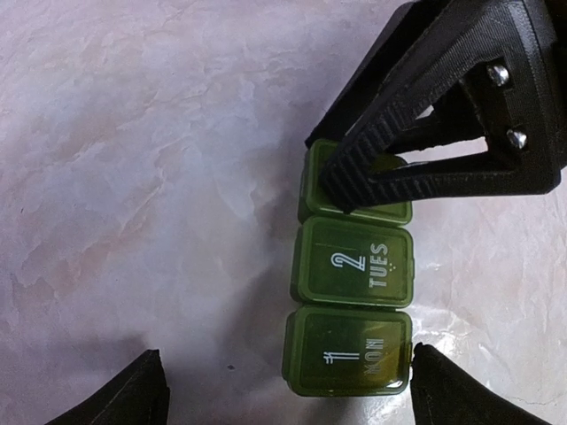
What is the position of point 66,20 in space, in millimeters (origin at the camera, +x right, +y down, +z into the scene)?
(-140, -124, 140)

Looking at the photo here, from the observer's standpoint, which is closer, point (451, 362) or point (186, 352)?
point (451, 362)

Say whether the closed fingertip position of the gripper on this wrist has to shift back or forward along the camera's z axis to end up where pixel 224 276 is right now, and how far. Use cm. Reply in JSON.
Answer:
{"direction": "forward", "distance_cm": 1.9}

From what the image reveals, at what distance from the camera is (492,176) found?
0.262ft

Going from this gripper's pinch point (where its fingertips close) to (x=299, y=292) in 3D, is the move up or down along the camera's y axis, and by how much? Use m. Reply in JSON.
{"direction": "up", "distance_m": 0.027}

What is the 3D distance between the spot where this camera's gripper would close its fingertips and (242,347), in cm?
2.0

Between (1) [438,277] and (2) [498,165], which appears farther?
(1) [438,277]

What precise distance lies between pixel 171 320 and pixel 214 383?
0.028 m

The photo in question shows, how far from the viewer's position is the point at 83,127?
4.74 inches

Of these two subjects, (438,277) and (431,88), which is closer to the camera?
(431,88)

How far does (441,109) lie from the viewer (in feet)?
0.391

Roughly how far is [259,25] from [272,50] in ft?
0.080

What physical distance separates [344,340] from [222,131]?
0.097m

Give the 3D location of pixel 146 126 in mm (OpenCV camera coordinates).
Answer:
(-61, -39, 126)

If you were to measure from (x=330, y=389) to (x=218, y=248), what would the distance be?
0.210 feet

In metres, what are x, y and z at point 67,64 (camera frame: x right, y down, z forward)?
(-0.119, -0.082, 0.130)

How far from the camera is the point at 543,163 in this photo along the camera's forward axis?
0.233ft

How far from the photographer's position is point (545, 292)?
140 mm

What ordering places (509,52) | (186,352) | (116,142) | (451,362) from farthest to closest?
(116,142) > (186,352) > (451,362) > (509,52)

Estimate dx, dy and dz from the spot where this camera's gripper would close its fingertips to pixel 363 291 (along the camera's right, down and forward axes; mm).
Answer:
(24, -26, 0)

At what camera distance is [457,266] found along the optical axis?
13.3 cm

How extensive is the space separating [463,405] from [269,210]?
0.317 feet

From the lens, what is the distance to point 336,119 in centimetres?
12.3

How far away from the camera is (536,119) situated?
6.4 centimetres

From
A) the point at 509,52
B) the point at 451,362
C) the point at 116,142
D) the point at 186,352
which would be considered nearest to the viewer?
the point at 509,52

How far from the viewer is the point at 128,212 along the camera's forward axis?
4.45 inches

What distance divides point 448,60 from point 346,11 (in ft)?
0.520
